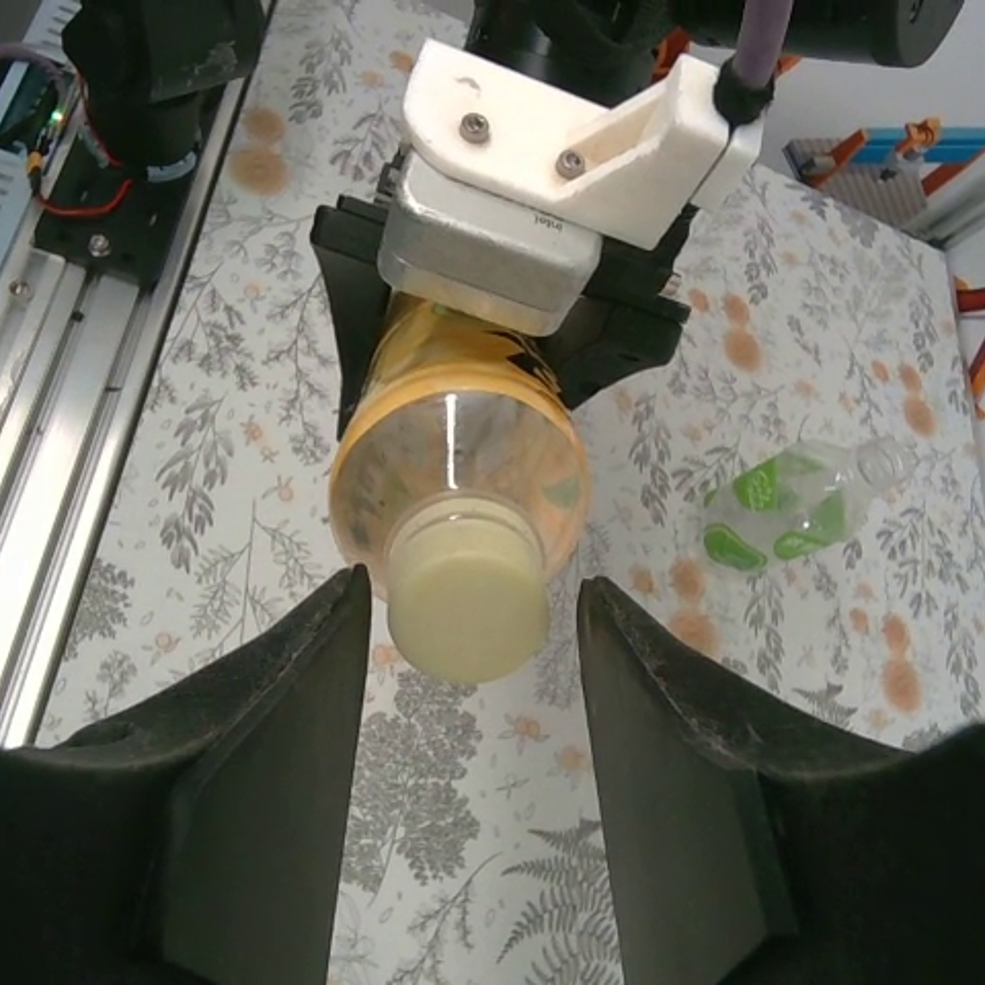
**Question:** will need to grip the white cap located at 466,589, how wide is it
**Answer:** Something like 2.8 cm.

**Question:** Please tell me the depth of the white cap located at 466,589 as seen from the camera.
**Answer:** Looks like 14.5 cm.

